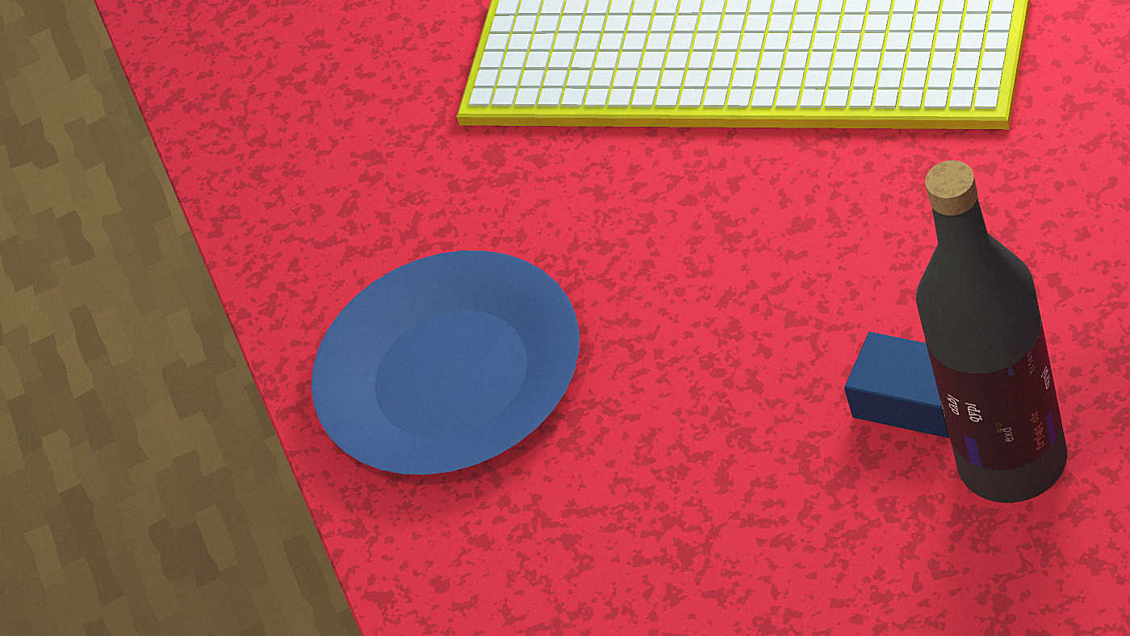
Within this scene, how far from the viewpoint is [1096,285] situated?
2.238 m

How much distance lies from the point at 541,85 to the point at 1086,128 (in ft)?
1.402

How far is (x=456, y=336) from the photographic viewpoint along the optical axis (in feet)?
7.691

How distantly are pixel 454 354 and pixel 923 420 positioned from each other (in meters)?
0.366

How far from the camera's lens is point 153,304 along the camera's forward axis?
366.0cm

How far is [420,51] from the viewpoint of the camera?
8.332 ft

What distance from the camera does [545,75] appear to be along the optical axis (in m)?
2.471

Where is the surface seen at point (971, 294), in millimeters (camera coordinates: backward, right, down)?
(-1986, 256, -14)

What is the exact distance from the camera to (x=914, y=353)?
2192mm

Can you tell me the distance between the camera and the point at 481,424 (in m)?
2.288

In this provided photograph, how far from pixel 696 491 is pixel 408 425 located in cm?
23.0

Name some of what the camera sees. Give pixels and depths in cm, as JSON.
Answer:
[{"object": "keyboard", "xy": [747, 64], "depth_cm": 242.3}, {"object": "bottle", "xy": [988, 349], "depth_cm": 201.0}]

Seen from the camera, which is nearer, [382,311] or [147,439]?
[382,311]

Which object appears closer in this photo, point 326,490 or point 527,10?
point 326,490

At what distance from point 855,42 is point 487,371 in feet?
1.266

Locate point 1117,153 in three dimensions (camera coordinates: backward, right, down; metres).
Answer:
(-2.306, 0.404, -0.120)

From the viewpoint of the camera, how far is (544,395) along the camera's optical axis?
7.470 ft

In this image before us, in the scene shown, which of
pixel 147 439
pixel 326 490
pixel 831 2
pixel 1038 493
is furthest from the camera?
pixel 147 439
